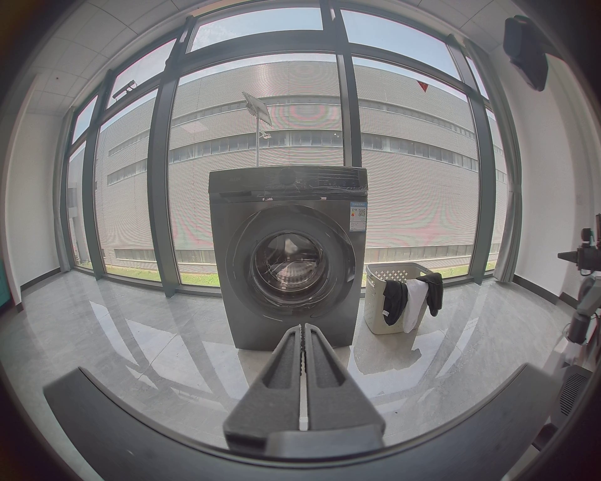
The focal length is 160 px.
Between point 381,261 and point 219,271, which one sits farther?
point 381,261

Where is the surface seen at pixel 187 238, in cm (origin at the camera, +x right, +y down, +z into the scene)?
(-92.0, -1.6, 116.9)

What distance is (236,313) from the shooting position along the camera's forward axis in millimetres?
639

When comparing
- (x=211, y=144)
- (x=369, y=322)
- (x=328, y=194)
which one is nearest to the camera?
(x=328, y=194)

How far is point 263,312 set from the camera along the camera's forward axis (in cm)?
64.1

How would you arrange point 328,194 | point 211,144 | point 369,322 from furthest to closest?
1. point 211,144
2. point 369,322
3. point 328,194

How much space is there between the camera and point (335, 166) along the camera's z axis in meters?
0.540

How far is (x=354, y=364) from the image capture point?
0.611m

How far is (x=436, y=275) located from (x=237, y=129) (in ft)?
5.161

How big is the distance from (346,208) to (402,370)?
0.760m

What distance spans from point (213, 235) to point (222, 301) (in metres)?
0.805

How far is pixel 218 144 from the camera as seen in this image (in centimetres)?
102.7

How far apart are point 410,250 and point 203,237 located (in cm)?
164.8

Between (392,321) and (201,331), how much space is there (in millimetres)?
1054

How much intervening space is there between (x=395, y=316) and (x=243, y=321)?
27.99 inches

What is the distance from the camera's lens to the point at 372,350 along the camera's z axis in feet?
2.239

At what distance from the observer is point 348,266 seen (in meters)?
0.611

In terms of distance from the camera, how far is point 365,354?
664 millimetres

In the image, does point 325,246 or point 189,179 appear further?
point 189,179

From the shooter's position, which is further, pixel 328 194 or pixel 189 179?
pixel 189 179

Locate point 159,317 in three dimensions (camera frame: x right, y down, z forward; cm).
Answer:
(-98.7, 54.0, 84.6)

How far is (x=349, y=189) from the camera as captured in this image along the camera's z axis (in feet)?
1.788

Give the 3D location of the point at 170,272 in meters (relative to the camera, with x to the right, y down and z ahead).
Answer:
(-1.102, 0.271, 1.138)
